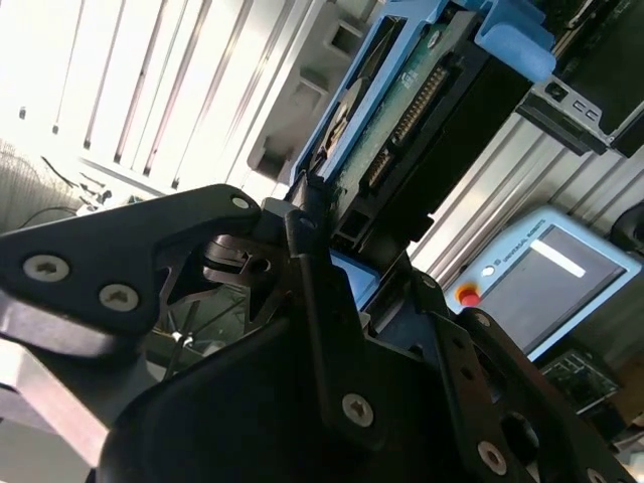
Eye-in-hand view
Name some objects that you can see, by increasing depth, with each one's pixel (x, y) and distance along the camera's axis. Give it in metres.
- black electronic device: [449, 98], 0.109 m
- black metal bracket: [538, 112], 0.355 m
- black electronic device: [593, 100], 0.404 m
- black electronic device: [578, 372], 1.833 m

